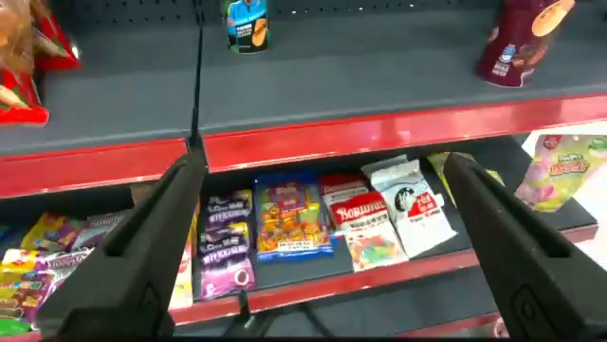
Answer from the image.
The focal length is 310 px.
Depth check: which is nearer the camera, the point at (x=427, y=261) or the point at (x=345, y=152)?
the point at (x=345, y=152)
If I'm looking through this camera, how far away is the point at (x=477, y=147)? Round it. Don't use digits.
eighty-seven centimetres
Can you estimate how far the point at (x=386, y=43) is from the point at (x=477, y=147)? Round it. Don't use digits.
fifty-six centimetres
